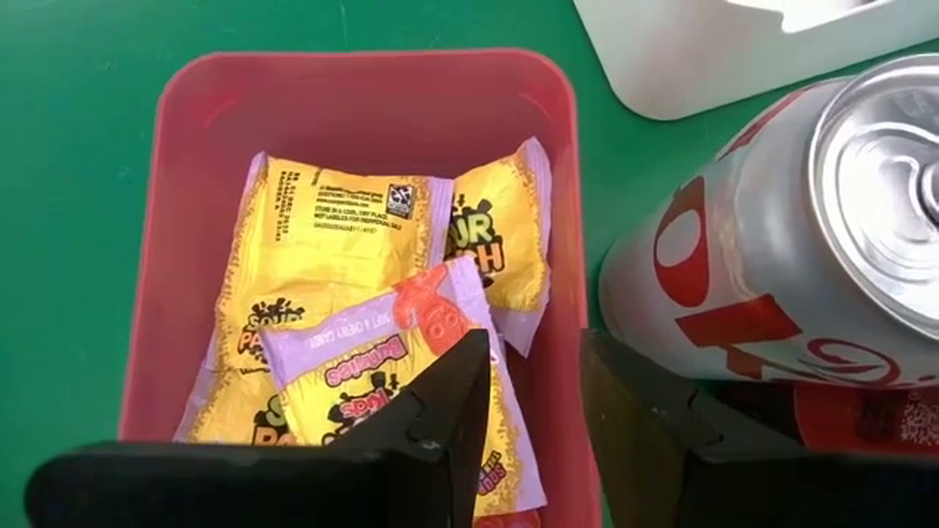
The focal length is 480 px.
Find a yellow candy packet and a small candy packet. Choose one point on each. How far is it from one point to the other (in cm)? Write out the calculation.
Yellow candy packet: pixel (341, 232), depth ≈ 16.2 cm
Small candy packet: pixel (501, 220), depth ≈ 16.5 cm
Difference in the image plane ≈ 5.5 cm
Depth difference = 16.5 − 16.2 = 0.3 cm
Straight-line distance = √(difference in the image plane² + depth difference²) = √(5.5² + 0.3²) = 5.5 cm
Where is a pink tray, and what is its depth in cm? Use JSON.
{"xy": [360, 112], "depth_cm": 16.4}
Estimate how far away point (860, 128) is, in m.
0.089
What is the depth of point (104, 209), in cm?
20.9
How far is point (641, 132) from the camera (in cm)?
21.8
